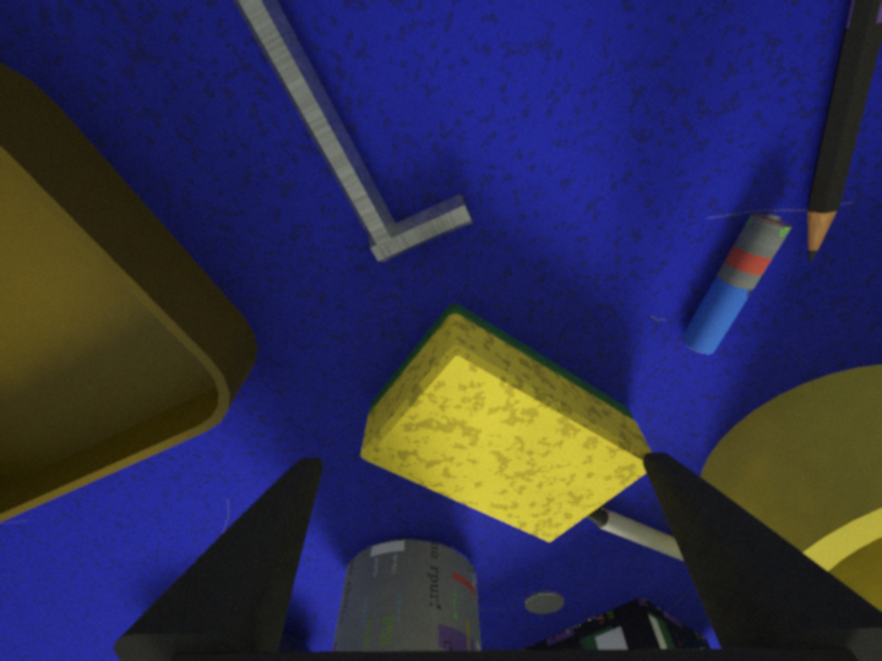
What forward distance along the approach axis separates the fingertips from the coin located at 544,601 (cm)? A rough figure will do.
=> About 4 cm.
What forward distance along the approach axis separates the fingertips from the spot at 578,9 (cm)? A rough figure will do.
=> About 2 cm.
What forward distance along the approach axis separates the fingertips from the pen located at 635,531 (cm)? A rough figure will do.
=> About 3 cm.
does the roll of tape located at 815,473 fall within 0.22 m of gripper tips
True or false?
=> True.
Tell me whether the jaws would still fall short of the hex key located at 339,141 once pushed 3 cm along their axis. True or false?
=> False.
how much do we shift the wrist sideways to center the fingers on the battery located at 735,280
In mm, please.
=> My estimate is 74 mm to the right.
